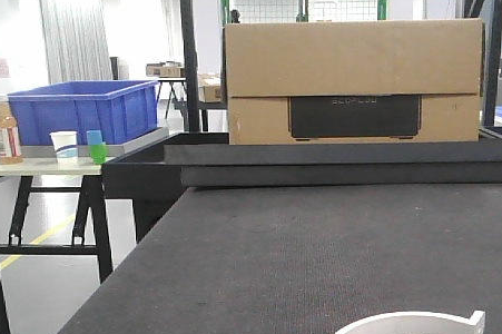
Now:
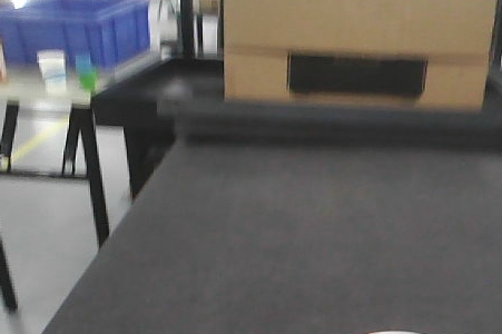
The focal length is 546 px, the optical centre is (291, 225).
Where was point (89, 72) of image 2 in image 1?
[99, 144]
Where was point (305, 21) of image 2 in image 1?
[302, 70]
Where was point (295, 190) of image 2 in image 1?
[300, 219]
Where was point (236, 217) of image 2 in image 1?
[243, 241]
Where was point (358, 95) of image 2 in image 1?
[357, 136]
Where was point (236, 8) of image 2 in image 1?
[236, 63]
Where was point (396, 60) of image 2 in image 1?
[391, 101]
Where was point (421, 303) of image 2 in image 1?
[432, 296]
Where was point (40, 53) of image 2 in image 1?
[53, 132]
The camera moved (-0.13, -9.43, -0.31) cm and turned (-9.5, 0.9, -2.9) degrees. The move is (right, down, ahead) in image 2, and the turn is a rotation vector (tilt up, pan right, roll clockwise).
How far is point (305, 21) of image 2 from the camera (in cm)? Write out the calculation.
Match in image 1: (302, 70)
Lens distortion: small
Corrected for the turn = (302, 70) rotated by (9.5, -0.9, 2.9) degrees = (305, -33)
Disparity in y = -33 - 21 = -54 px
Pixels from centre = -33 - 225 = -258 px
Depth = (focal length × move down - pixels from centre × move ahead) / disparity = (546 × (-9.43) - (-258) × (-0.31)) / (-54) = (-5148.78 - 79.98) / (-54) = -5228.76 / (-54) = 96.8 cm
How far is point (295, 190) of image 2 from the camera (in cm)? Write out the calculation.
Match in image 1: (300, 219)
Lens distortion: small
Corrected for the turn = (300, 219) rotated by (9.5, -0.9, 2.9) degrees = (294, 128)
Disparity in y = 128 - 190 = -62 px
Pixels from centre = 128 - 225 = -97 px
Depth = (focal length × move down - pixels from centre × move ahead) / disparity = (546 × (-9.43) - (-97) × (-0.31)) / (-62) = (-5148.78 - 30.07) / (-62) = -5178.85 / (-62) = 83.5 cm
